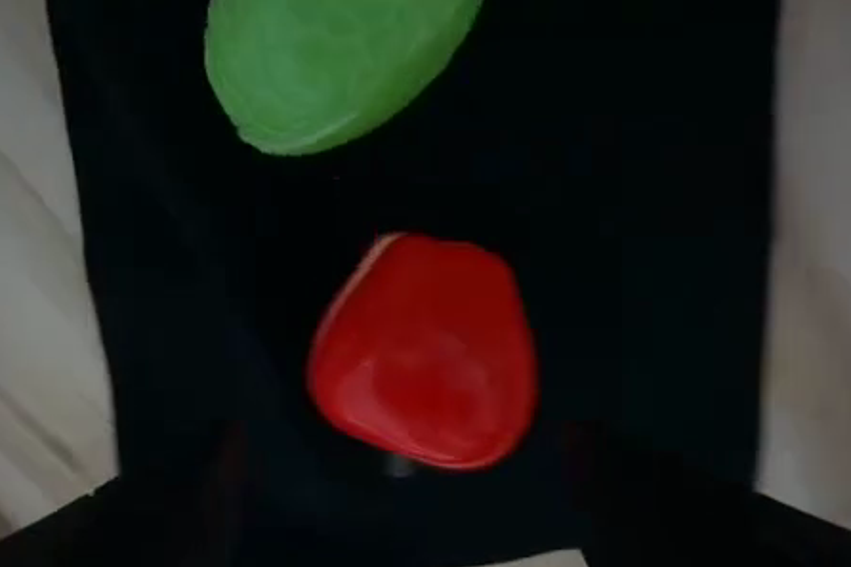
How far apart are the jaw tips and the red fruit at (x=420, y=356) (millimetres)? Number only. 33
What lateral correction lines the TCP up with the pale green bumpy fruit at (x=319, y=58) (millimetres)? left: 16
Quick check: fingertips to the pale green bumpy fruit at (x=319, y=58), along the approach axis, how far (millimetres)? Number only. 23
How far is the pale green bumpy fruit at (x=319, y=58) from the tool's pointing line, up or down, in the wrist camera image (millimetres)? up: 65
